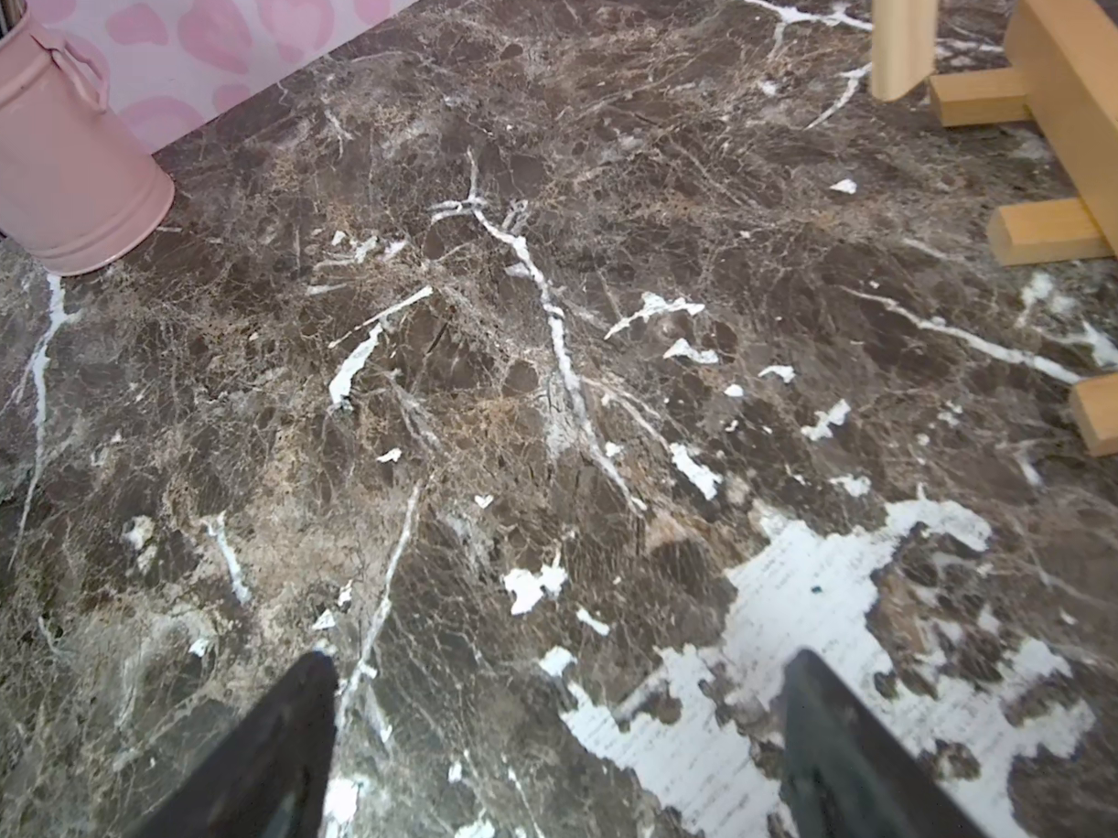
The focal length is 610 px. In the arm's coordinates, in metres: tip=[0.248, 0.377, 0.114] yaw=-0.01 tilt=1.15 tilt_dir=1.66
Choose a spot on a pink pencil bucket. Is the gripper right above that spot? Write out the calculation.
Pink pencil bucket: at (11, 128)
Going straight down, the gripper lands at: (637, 768)
Gap right in the picture: about -0.291 m
Gap up in the picture: about 0.253 m
Picture right, in the arm's axes = (cos(yaw), sin(yaw)) = (cos(-0.01), sin(-0.01)) = (1.000, -0.010)
Picture up, in the arm's axes = (-sin(yaw), cos(yaw)) = (0.010, 1.000)
Move = gap right * picture right + gap up * picture up = -0.291 * (1.000, -0.010) + 0.253 * (0.010, 1.000) = (-0.288, 0.256) m
Target = tip + move = (0.248, 0.377) + (-0.288, 0.256) = (-0.040, 0.633) m
Distance to move = sqrt((-0.288)^2 + 0.256^2) = 0.385 m
Lined up (within 0.02 m)? 0.385 >= 0.02, so no
